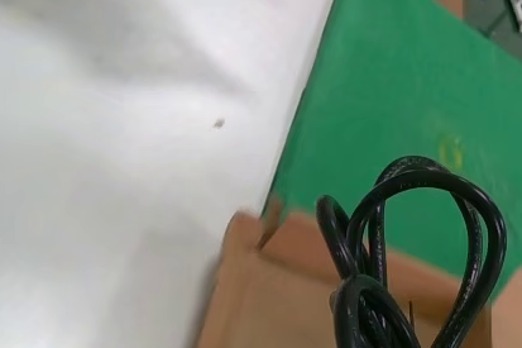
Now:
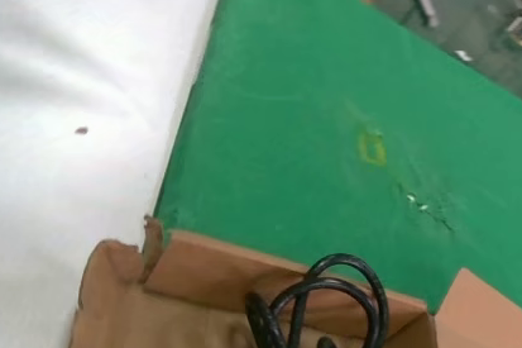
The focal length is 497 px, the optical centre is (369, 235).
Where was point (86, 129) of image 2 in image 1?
[221, 123]
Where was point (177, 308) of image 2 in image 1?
[282, 272]
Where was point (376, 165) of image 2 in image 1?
[452, 170]
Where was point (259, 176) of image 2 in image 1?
[352, 172]
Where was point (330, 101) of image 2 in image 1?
[417, 110]
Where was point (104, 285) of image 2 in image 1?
[235, 246]
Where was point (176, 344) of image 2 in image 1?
[279, 300]
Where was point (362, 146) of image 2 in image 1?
[442, 152]
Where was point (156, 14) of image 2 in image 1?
[277, 27]
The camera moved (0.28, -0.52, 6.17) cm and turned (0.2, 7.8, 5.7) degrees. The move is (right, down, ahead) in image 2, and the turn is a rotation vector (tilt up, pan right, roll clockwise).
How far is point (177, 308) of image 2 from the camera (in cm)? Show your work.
Match in image 1: (282, 272)
Lens distortion: small
Corrected for the turn = (282, 272) rotated by (-0.2, -7.8, -5.7) degrees = (215, 287)
Shift in x = 215 − 177 = 38 px
Pixels from centre = 215 − 369 = -154 px
Depth = (focal length × move right − pixels from centre × move ahead) ÷ shift = (497 × 0.28 − (-154) × 6.17) ÷ 38 = (139.16 − (-950.18)) ÷ 38 = 1089.34 ÷ 38 = 28.7 cm
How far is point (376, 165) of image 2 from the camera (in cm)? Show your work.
Match in image 1: (452, 170)
Lens distortion: small
Corrected for the turn = (452, 170) rotated by (-0.2, -7.8, -5.7) degrees = (377, 168)
Shift in y = 168 − 165 = 3 px, too small to triangulate
Depth ≈ 48.3 cm
